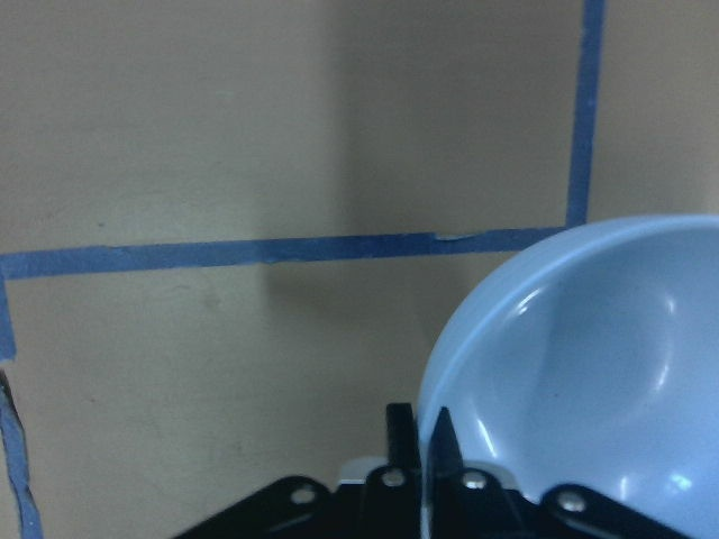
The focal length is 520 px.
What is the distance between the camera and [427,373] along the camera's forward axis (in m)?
0.18

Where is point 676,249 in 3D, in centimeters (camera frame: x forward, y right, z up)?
(17.2, 10.4, 0.7)

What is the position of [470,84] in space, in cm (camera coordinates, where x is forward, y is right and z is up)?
(21.2, 4.4, 7.6)

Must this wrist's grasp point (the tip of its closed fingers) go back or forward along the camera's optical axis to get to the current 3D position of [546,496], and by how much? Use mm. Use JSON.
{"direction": "back", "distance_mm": 52}

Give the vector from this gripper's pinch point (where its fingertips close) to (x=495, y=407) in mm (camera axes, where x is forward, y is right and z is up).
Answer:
(38, 38, 6)

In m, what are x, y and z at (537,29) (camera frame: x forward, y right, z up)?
(0.211, 0.071, 0.098)

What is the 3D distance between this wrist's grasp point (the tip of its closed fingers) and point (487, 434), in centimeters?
5.1

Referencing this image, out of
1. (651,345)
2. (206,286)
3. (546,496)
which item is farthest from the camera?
(206,286)

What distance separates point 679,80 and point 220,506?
0.907 feet

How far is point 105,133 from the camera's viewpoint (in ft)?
0.64

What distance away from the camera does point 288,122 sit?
8.05 inches

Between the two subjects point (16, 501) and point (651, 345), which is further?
point (16, 501)

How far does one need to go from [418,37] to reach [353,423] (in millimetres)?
166

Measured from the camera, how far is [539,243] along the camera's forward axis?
0.22 metres

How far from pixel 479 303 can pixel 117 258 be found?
14.1cm

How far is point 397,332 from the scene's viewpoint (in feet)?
0.75

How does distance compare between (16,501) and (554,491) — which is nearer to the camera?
(554,491)

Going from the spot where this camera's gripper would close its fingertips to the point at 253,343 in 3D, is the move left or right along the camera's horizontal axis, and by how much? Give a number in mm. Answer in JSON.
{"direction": "left", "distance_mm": 59}

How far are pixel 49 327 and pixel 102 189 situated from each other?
0.196 feet

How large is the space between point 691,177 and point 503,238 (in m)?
0.09

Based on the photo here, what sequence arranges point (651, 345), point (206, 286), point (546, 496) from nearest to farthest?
1. point (546, 496)
2. point (651, 345)
3. point (206, 286)

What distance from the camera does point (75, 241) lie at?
202mm

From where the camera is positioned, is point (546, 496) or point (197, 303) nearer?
point (546, 496)

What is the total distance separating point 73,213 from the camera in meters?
0.20

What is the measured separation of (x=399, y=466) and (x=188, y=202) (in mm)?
135

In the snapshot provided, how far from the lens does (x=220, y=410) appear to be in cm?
22.5

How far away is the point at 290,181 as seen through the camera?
0.687ft
